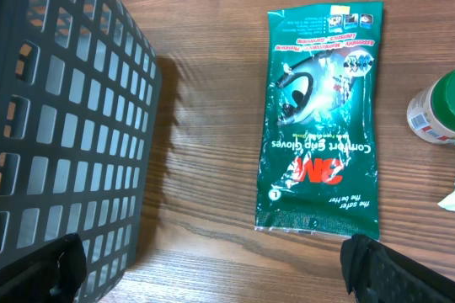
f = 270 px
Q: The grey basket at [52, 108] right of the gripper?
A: No.
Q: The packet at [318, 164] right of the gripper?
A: Yes.
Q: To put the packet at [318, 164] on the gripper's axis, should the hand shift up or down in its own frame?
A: down
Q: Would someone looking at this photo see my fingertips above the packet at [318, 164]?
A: No.
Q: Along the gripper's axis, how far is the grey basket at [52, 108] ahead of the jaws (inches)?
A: 4.7
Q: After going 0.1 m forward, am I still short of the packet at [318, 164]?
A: Yes.
